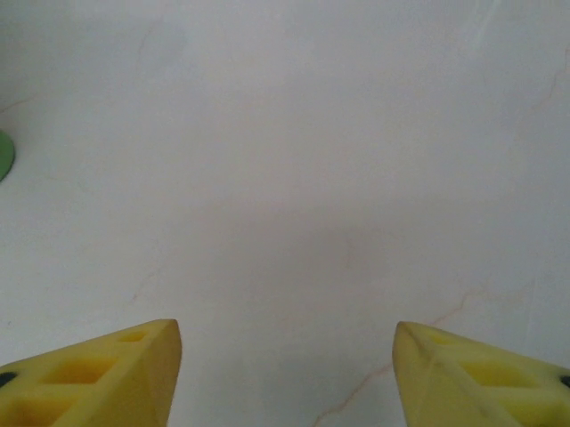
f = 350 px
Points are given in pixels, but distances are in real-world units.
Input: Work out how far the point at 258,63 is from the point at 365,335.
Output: 0.175 m
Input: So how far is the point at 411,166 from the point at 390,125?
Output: 0.029 m
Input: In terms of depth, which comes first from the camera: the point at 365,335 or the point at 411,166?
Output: The point at 365,335
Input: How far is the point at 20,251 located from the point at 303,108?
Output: 0.168 m
